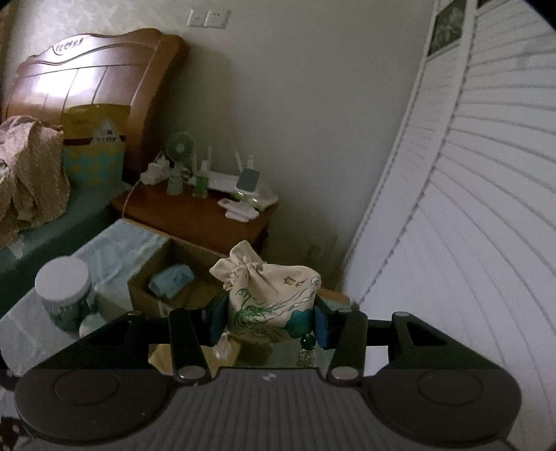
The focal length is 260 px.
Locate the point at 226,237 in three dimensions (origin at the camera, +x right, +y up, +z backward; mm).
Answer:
(-122, 1, -703)

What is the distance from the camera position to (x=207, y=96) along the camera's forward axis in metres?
0.877

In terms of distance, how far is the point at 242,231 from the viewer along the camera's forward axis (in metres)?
0.750

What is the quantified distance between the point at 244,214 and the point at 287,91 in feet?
1.542

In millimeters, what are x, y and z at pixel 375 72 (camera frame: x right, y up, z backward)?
(361, 572, -706)

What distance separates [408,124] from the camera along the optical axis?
2.206ft

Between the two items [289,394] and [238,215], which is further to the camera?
[238,215]

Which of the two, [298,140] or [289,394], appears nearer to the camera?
[289,394]

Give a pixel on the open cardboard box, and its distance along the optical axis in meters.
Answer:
(199,292), 0.429 meters

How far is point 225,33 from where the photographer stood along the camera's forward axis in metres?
0.744

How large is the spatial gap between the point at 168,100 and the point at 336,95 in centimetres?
67.1

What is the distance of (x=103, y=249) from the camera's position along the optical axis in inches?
17.79

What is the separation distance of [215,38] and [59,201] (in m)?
0.808

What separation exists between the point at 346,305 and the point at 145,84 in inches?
37.79

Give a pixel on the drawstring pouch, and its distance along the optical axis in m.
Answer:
(275, 305), 0.131 m

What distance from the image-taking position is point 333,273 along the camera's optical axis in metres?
1.088

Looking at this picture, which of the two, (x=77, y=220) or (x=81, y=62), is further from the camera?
(x=81, y=62)

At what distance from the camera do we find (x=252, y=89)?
2.746 feet

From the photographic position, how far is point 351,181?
0.908 metres
